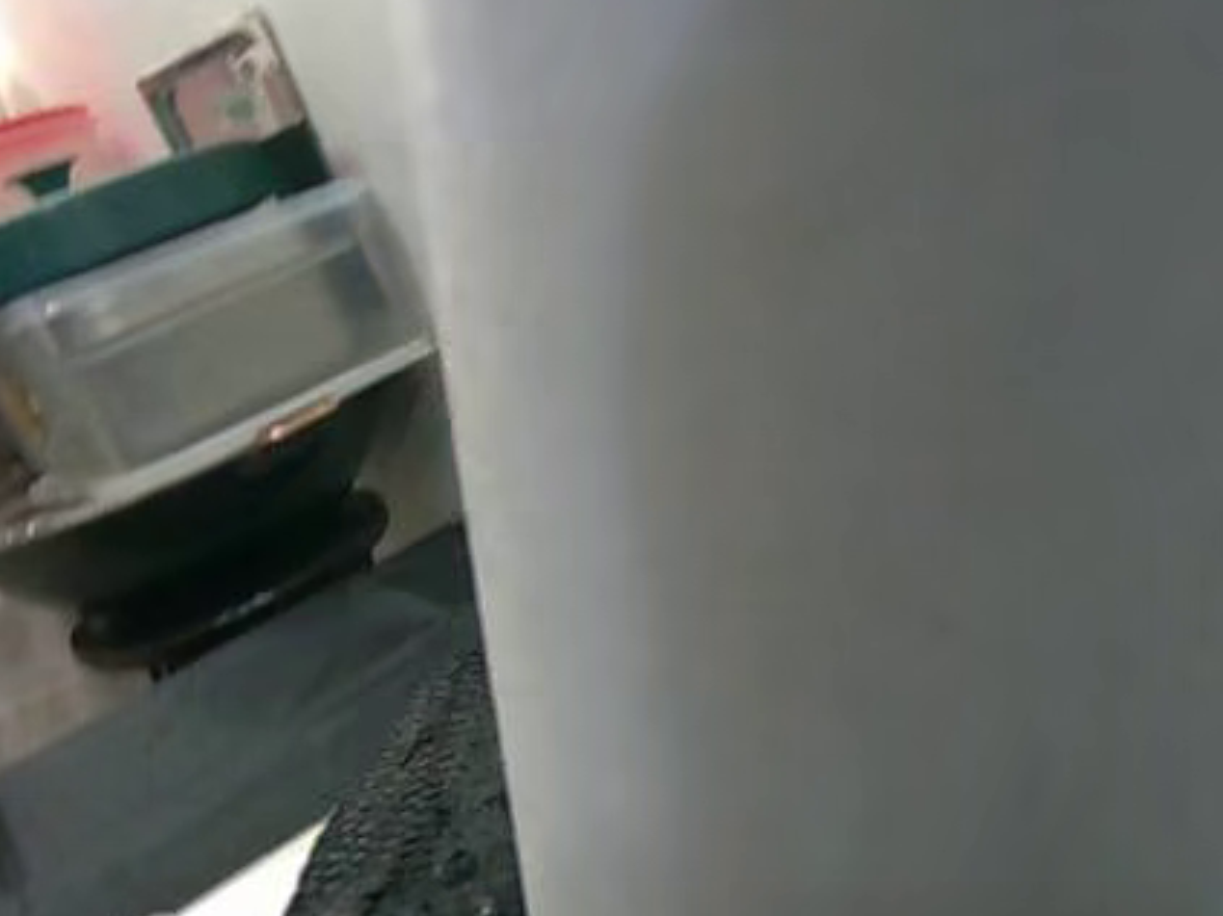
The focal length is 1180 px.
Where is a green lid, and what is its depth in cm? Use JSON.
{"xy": [70, 235], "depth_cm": 78.0}
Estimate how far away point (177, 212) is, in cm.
81.1
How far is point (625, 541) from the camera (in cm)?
5.4
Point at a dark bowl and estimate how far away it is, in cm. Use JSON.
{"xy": [76, 553], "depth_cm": 81.3}
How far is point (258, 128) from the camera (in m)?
0.909
